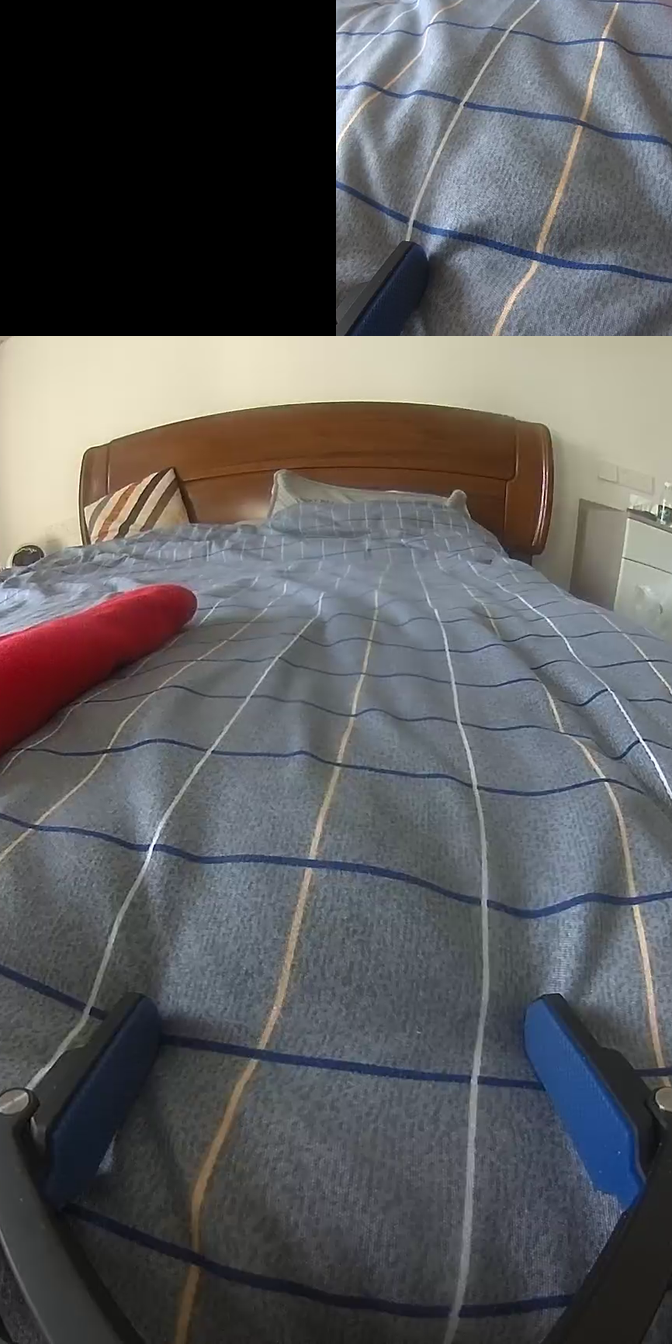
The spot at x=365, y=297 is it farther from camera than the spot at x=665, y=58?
no

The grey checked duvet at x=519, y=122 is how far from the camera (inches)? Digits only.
5.0

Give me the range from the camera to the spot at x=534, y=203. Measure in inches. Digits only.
4.2

